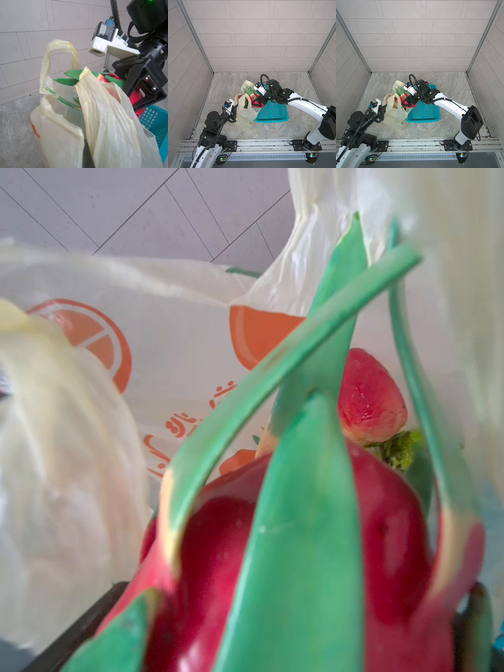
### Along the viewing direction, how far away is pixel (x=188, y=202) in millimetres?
476 mm

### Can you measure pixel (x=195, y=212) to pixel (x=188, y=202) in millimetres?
16 mm

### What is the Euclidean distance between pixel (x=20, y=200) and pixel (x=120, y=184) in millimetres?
130 mm

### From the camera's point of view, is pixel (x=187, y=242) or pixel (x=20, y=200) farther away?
pixel (x=187, y=242)

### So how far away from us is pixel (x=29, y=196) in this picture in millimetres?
426 mm

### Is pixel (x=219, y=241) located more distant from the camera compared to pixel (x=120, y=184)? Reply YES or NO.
YES

